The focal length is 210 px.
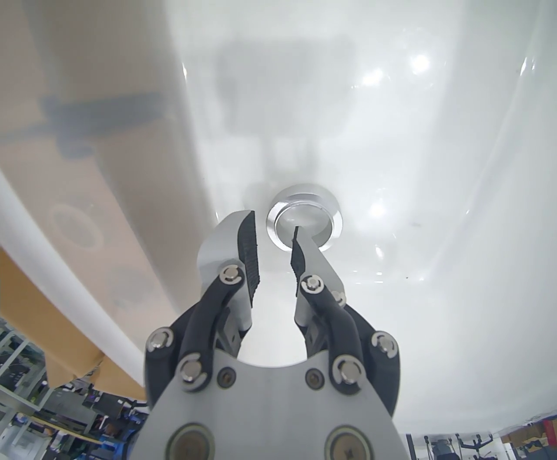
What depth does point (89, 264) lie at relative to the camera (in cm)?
6.7

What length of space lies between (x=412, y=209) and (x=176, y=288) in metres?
0.155

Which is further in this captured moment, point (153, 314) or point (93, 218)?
point (153, 314)

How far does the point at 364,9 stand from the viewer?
0.267 ft

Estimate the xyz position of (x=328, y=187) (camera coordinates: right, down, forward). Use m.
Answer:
(0.036, -0.028, 0.129)

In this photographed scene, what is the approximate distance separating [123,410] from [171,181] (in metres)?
4.623

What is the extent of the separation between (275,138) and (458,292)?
0.200 m

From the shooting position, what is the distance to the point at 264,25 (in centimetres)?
8.8

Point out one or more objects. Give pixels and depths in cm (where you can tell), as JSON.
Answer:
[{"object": "tray", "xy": [436, 130], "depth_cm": 10.5}, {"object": "ring", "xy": [304, 194]}]

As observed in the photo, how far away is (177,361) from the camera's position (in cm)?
6.6

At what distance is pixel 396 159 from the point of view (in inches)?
4.58

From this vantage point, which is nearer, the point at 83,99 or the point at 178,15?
the point at 83,99

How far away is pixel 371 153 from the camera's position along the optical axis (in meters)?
0.116

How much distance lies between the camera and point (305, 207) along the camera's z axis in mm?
133

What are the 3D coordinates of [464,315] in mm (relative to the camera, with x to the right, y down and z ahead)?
(184, 79, 186)

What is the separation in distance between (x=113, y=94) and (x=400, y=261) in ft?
0.638

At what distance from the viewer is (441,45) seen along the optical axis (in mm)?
85

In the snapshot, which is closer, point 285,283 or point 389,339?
point 389,339
